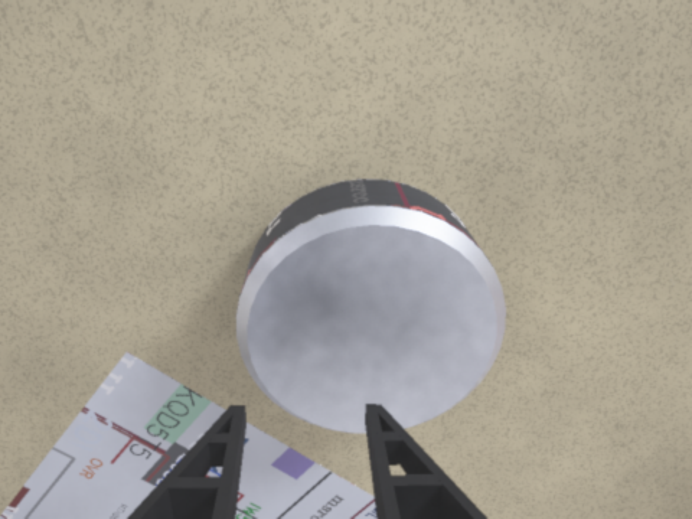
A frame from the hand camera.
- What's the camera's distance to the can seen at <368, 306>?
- 6.0 inches
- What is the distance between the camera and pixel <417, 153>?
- 6.7 inches
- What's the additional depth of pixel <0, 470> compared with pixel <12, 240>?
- 1.9 inches
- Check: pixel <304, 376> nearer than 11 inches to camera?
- Yes
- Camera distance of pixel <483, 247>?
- 7.3 inches
